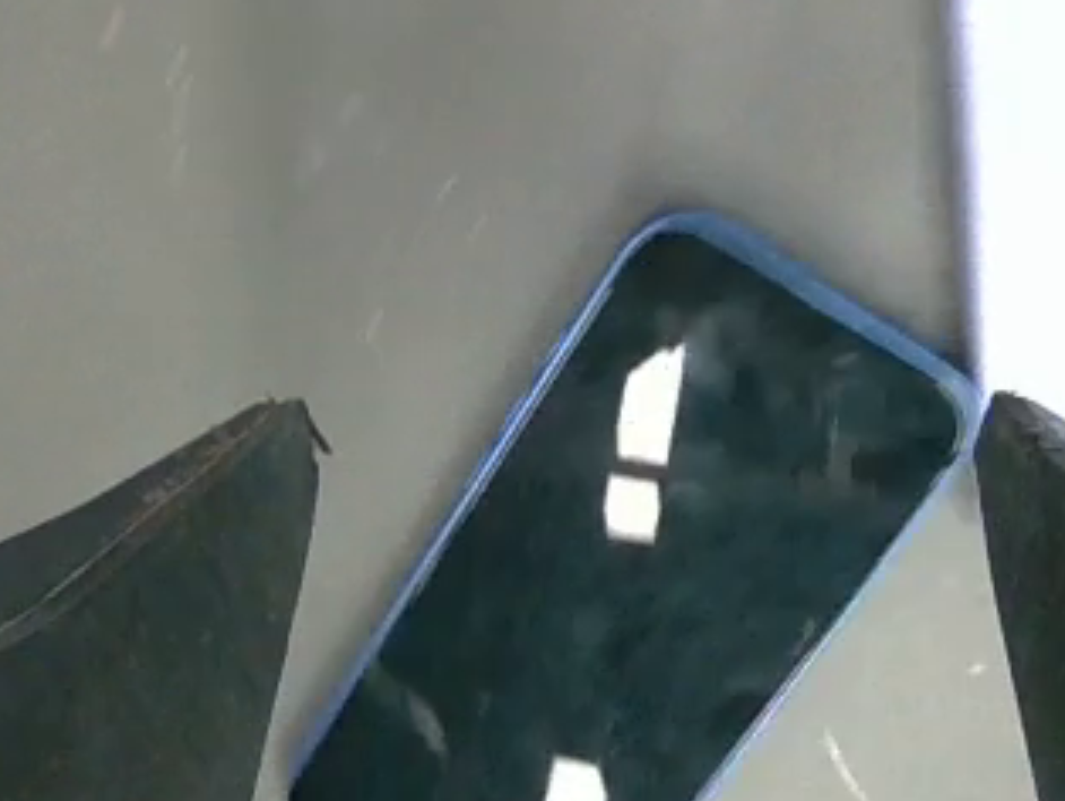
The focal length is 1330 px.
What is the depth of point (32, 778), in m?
0.083
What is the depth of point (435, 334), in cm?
24.0
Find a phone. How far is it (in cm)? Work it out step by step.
Position in the image: (730, 439)
Edge pixels: (470, 486), (774, 697)
Apparent size = √((774 - 470)² + (697 - 486)²) = 370 px
Real size ≈ 7.1 cm
Depth = focal length · real size / apparent size = 1330 · 7.1 / 370 = 25.5 cm
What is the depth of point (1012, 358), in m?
0.238
